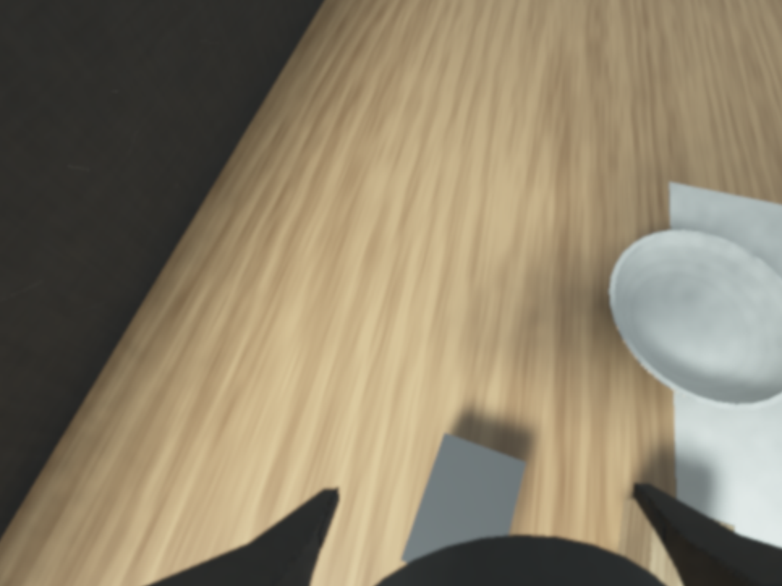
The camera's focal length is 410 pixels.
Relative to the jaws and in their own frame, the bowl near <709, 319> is 16.2 centimeters right, 0.5 centimeters up and 15.7 centimeters forward.
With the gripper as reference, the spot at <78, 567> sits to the left.
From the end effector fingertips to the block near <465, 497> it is 9.2 centimeters.
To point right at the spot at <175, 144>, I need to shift 18.6 centimeters left and 11.6 centimeters up.
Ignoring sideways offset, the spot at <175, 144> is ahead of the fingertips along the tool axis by 18.2 centimeters.
